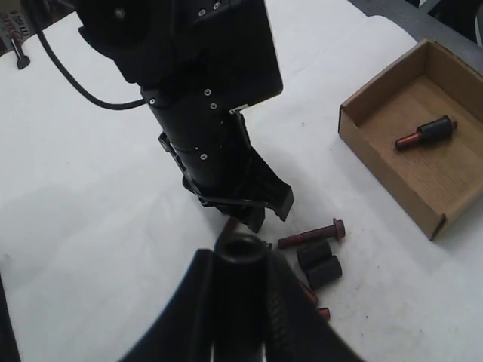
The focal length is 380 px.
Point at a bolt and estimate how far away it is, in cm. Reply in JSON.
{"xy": [336, 230], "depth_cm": 36.4}
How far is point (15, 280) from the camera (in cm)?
40.9
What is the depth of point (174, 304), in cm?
9.2
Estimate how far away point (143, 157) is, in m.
0.45
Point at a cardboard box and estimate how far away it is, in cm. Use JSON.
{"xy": [435, 180], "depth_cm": 38.1}
